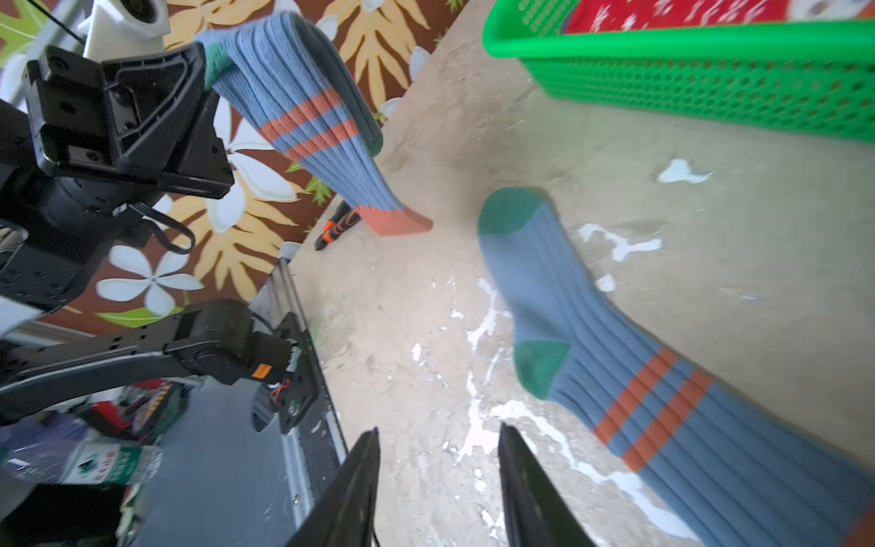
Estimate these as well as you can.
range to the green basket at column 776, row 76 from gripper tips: 24.8 centimetres
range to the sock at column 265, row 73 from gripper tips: 20.8 centimetres
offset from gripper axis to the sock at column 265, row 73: 10.2 centimetres to the left; 10.5 centimetres up
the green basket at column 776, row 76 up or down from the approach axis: up
